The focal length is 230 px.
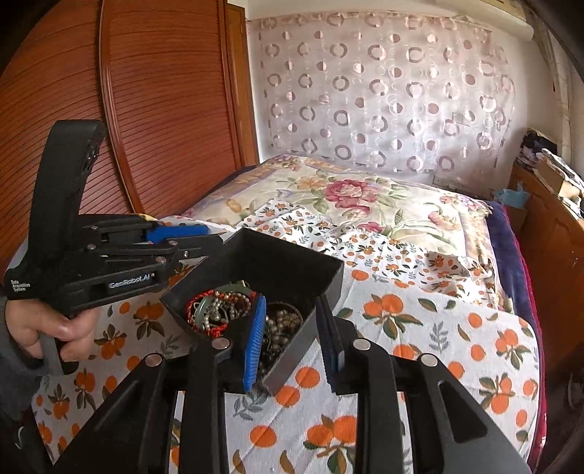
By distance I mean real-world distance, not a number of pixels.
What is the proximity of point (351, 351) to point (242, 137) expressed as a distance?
1.396 meters

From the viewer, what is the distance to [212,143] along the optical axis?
1.065 meters

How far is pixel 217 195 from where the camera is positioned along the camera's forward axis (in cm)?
93.6

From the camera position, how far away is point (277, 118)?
1942 millimetres

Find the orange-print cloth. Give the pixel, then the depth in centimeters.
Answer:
(420, 328), 19.3 centimeters

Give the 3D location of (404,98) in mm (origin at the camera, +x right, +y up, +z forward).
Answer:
(900, 1173, 1336)

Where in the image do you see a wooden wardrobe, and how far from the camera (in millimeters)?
[146,109], 656 millimeters

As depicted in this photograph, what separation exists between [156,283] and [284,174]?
1144 mm

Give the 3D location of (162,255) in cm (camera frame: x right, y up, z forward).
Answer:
(-8.2, -0.6, 12.6)

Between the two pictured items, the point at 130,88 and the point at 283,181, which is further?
the point at 283,181

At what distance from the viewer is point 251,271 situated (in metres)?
0.269

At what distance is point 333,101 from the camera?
1626 millimetres

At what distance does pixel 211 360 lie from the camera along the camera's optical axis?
6.6 cm

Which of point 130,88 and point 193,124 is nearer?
point 130,88

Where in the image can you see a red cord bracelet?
[217,332]

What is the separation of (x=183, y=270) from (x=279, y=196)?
0.780 metres

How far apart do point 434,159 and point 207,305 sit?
1.990 meters

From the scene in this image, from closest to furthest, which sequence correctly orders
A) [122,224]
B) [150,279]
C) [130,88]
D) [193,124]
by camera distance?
[150,279] < [122,224] < [130,88] < [193,124]

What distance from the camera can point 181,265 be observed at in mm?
299

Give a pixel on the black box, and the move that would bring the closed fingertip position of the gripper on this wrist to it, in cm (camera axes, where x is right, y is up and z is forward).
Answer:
[292, 277], offset (0.0, 0.3, 10.9)

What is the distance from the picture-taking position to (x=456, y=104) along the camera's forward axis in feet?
3.707
